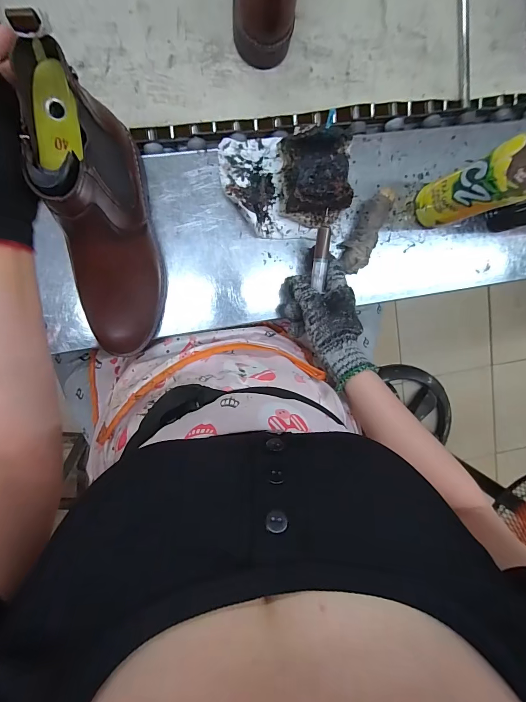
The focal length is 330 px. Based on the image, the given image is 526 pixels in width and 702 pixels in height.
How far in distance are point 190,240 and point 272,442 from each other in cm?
32.9

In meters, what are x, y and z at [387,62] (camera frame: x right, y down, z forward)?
(0.175, -0.407, 0.461)

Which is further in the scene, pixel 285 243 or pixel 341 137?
pixel 285 243

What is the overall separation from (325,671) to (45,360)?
30.7cm

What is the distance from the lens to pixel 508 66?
0.48 meters

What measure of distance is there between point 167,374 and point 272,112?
38.6cm

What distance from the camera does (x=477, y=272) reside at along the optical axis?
498mm

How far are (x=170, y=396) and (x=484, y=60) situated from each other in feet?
2.13

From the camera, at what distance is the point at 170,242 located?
1.416 feet

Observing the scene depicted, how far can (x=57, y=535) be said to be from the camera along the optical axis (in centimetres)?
18.3

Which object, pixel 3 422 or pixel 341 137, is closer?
pixel 3 422

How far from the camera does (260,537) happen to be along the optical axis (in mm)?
161

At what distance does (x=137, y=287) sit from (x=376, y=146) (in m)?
0.37

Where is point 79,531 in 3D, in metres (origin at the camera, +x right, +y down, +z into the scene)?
(-0.101, 0.099, 0.179)

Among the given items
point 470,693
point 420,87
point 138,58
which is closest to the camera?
point 470,693

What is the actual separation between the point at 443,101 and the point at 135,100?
448 mm

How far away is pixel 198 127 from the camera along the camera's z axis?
0.45 m

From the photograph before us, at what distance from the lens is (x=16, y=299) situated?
0.27 metres

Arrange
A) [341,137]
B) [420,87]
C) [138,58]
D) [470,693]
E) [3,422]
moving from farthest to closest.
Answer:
1. [420,87]
2. [138,58]
3. [341,137]
4. [3,422]
5. [470,693]

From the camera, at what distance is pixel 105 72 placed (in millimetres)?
416

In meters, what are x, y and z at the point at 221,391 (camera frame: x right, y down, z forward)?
(-0.041, 0.040, 0.327)

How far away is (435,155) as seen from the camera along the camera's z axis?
1.516 ft

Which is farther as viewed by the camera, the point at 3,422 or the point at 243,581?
the point at 3,422
